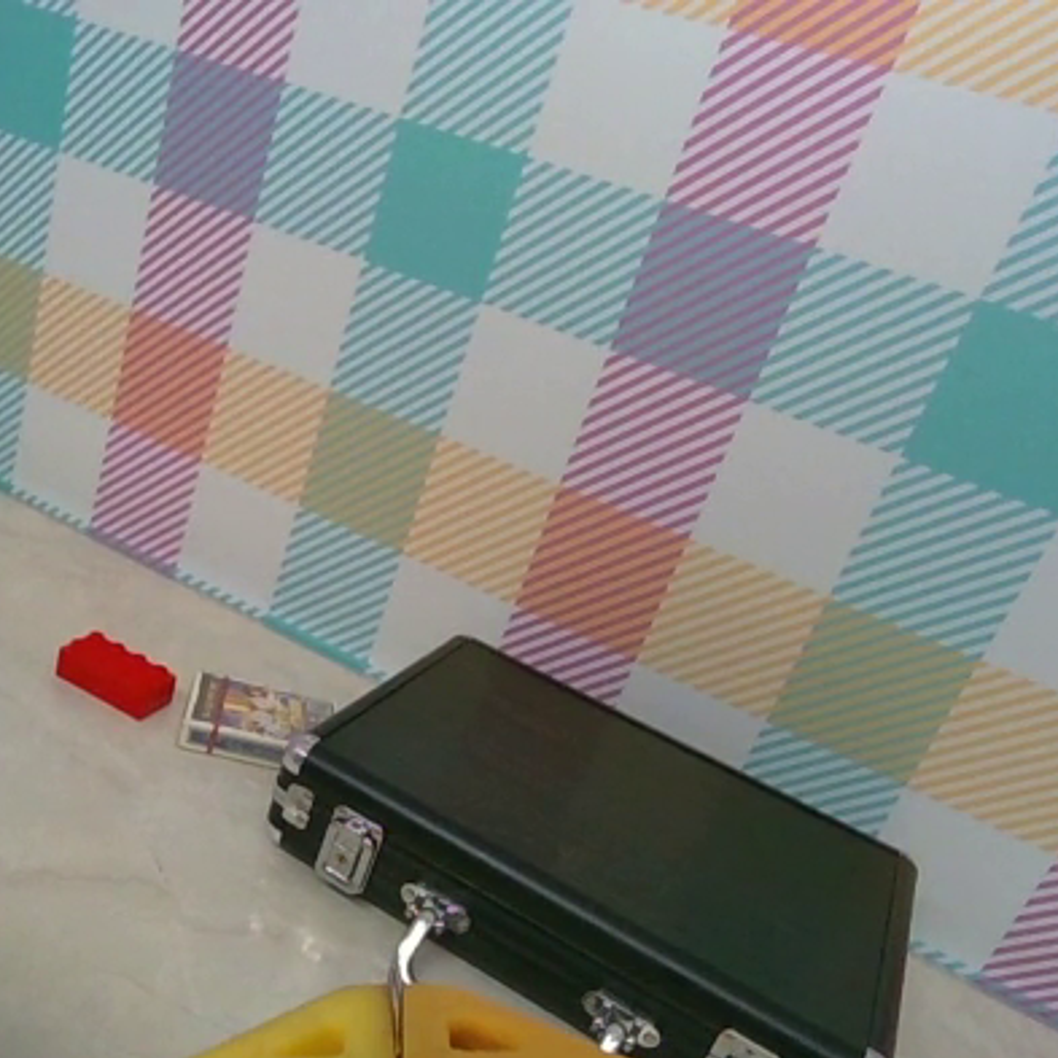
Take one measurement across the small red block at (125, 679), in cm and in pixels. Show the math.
Actual size ≈ 7.1 cm
Edges: (62, 646), (169, 703)
Size in the image = sqrt((169 - 62)^2 + (703 - 646)^2) = 121 px
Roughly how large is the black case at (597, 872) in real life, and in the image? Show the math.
Actual size ≈ 28.9 cm
Edges: (315, 731), (895, 1021)
Size in the image = sqrt((895 - 315)^2 + (1021 - 731)^2) = 648 px
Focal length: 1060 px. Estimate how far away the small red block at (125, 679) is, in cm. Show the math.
Distance = focal length * actual size / size in the image = 1060 * 7.1 / 121 = 62.2 cm
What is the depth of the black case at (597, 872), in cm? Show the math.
Distance = focal length * actual size / size in the image = 1060 * 28.9 / 648 = 47.3 cm
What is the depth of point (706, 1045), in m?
0.444
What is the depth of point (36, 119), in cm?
77.4
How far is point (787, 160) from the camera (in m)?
0.566
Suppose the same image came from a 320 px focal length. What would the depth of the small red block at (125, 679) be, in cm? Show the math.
Distance = focal length * actual size / size in the image = 320 * 7.1 / 121 = 18.8 cm
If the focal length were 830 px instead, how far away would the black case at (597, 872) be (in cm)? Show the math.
Distance = focal length * actual size / size in the image = 830 * 28.9 / 648 = 37.0 cm
